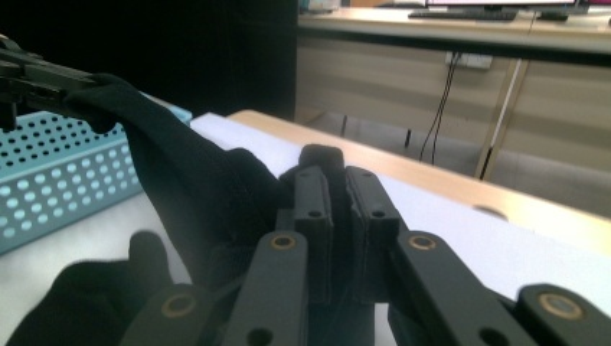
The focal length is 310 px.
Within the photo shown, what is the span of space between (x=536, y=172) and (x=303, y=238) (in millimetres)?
1997

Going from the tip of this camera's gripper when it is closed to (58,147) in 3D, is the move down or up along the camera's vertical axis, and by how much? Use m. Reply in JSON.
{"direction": "up", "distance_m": 0.045}

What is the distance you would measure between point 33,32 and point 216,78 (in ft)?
2.336

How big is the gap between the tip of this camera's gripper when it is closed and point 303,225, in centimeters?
3.8

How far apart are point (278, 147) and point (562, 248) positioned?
0.397 metres

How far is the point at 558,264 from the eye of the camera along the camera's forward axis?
0.308m

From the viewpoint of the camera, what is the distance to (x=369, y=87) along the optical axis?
1.579 m

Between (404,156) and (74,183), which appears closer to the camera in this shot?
(74,183)

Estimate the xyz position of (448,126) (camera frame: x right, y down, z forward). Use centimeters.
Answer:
(67.2, -21.4, 145.7)

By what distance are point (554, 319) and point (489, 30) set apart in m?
1.437

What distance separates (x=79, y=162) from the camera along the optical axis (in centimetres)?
35.5

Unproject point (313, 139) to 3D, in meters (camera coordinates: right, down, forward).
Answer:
(0.016, -0.063, 0.605)

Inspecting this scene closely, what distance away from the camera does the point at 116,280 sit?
28.0 cm

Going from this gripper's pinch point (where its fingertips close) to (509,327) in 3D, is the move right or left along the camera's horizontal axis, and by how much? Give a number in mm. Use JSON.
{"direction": "right", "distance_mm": 21}

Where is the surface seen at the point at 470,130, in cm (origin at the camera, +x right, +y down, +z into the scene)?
(75.1, -18.9, 141.4)

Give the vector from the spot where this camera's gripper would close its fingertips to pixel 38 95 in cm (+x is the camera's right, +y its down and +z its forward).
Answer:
(-17.8, -5.5, 8.5)

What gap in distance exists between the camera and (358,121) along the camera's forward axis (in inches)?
88.98

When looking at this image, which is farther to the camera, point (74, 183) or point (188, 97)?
point (188, 97)

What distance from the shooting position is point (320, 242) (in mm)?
77

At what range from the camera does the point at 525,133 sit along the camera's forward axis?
130.6 centimetres

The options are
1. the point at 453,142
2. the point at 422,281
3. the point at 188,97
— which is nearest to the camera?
the point at 422,281

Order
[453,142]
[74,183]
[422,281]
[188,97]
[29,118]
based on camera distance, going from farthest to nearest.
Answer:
[453,142] > [188,97] > [29,118] > [74,183] > [422,281]

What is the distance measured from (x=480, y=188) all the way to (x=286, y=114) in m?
1.168

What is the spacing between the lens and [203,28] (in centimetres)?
138.2

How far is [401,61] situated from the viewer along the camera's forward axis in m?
1.435

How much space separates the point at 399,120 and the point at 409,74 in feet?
0.766

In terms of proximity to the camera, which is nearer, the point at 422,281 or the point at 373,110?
the point at 422,281
